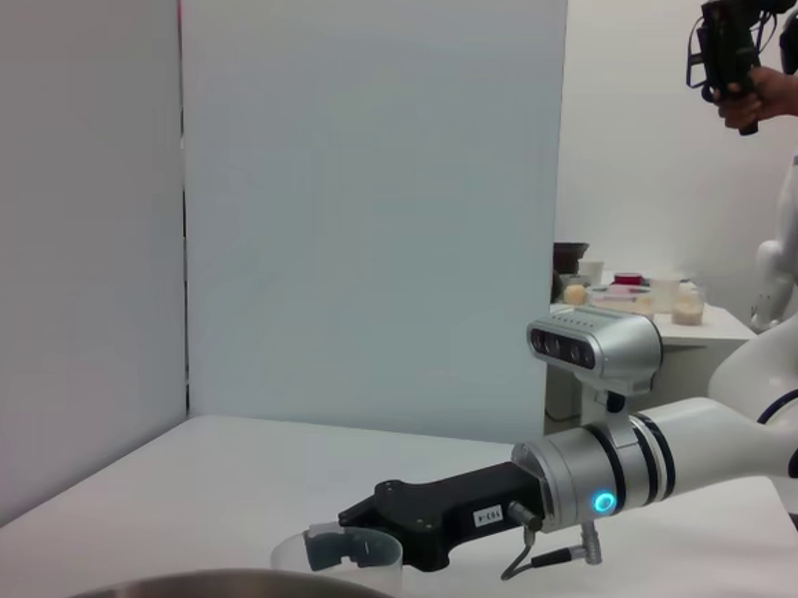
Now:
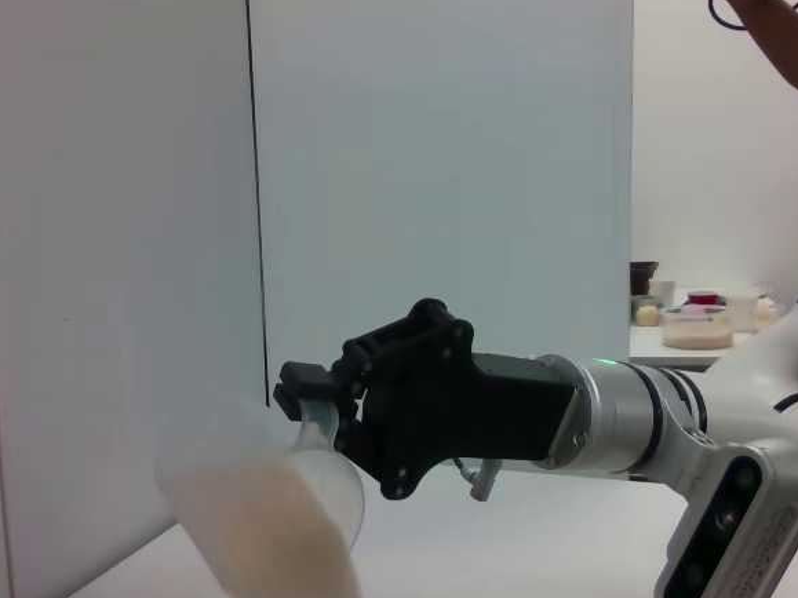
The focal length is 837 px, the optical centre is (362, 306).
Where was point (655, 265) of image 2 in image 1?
[585, 246]
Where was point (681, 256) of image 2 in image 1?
[607, 237]
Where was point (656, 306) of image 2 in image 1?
[583, 285]
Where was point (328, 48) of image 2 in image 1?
out of view
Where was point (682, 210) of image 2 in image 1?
[614, 193]
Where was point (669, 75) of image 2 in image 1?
[607, 58]
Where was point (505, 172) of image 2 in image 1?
[435, 136]
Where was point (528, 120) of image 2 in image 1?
[461, 84]
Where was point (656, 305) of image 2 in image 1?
[583, 284]
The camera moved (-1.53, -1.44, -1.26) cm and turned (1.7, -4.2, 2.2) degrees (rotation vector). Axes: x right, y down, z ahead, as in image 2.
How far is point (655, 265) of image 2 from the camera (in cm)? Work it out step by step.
Same point in image 1: (585, 246)
Lens distortion: small
With the camera's turn undone = (585, 246) rotated by (-1.7, 4.2, -2.2) degrees = (650, 260)
Parallax in x = 650 - 655 = -5 px, too small to triangulate
Depth by eye ≈ 244.6 cm
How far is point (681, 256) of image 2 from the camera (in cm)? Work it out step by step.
Same point in image 1: (607, 237)
Lens distortion: small
With the camera's turn undone = (607, 237) rotated by (-1.7, 4.2, -2.2) degrees = (672, 250)
Parallax in x = 672 - 681 = -9 px, too small to triangulate
Depth by eye ≈ 248.4 cm
